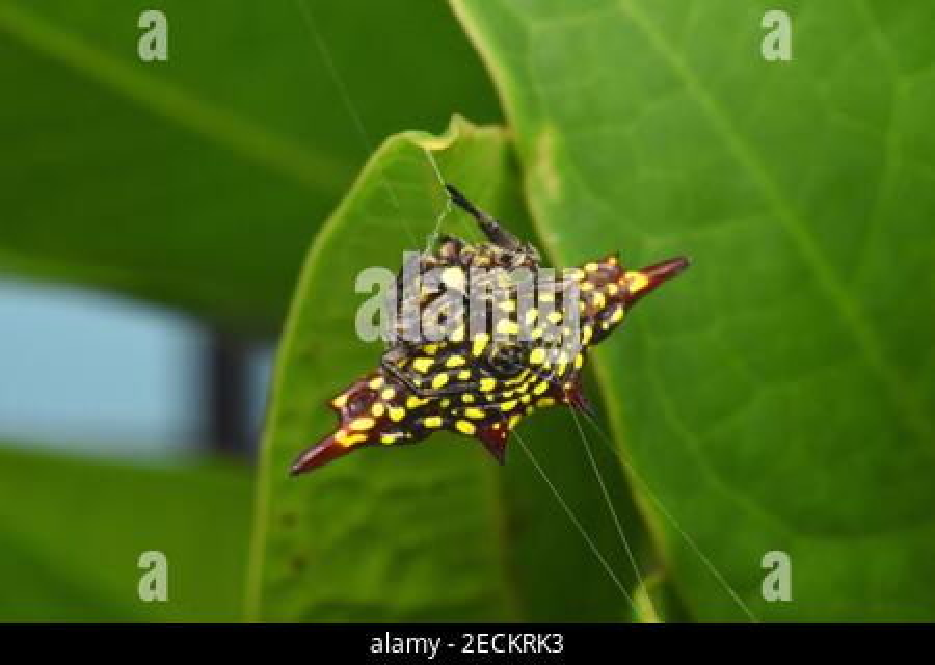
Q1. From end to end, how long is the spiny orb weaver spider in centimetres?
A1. 1.5 cm

